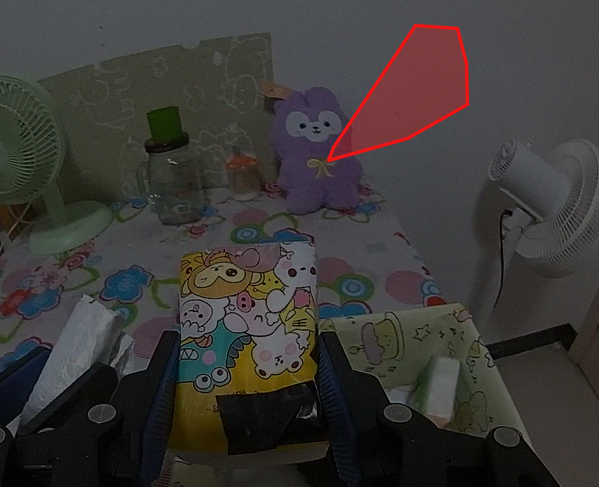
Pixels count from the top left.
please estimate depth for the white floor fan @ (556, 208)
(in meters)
The camera is 0.582 meters from the white floor fan @ (556, 208).
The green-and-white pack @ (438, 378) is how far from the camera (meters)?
The depth is 0.224 meters.
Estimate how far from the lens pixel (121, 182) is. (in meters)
Approximately 0.679 meters.
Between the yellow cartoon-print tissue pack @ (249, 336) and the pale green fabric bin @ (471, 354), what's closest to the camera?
The closer one is the yellow cartoon-print tissue pack.
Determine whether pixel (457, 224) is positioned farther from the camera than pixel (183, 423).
Yep
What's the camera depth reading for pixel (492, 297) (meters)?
It's roughly 0.757 meters from the lens.
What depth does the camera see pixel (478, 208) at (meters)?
Close to 0.803 meters.
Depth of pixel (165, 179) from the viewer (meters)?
The camera is 0.542 meters from pixel (165, 179).
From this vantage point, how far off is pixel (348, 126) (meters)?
Somewhere near 0.603 meters.
